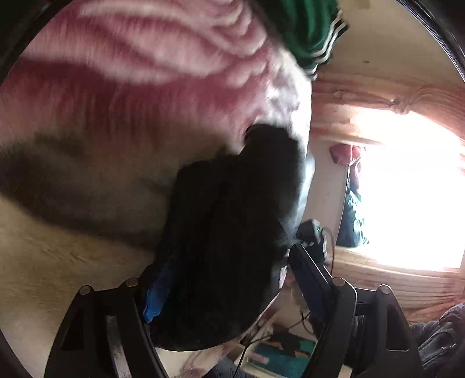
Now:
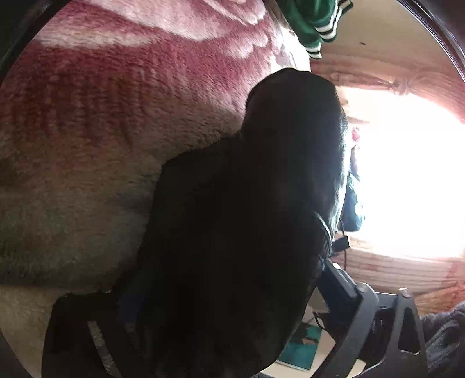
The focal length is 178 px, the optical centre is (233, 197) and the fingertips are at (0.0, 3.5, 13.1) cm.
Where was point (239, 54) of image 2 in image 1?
[235, 84]
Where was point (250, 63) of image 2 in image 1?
[245, 90]
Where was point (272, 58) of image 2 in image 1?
[267, 83]
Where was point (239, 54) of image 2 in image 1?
[236, 84]
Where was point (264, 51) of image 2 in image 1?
[260, 77]
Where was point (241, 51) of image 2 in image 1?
[238, 81]
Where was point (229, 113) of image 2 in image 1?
[226, 130]
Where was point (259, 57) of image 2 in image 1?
[254, 84]
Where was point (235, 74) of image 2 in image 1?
[231, 101]
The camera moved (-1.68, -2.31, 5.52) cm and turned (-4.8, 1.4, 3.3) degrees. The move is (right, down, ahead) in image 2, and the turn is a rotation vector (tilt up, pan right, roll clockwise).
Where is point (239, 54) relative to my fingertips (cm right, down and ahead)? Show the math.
In image 1: (235, 84)
Lens distortion: too large to triangulate
Depth by eye ≈ 13.9 cm
Right of the camera ≈ 0.5 cm
Down from the camera ≈ -14.7 cm
Offset = (right, down, depth) − fingertips = (0.5, -14.7, 13.9) − (0.0, 3.5, 13.1) = (0.5, -18.2, 0.8) cm
Between the fingers? no
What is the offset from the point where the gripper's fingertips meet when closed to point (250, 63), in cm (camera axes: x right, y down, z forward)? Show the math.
In image 1: (245, 90)
Lens distortion: too large to triangulate
Depth by eye ≈ 15.9 cm
Right of the camera ≈ 1.8 cm
Down from the camera ≈ -15.2 cm
Offset = (right, down, depth) − fingertips = (1.8, -15.2, 15.9) − (0.0, 3.5, 13.1) = (1.8, -18.7, 2.8) cm
Between the fingers? no
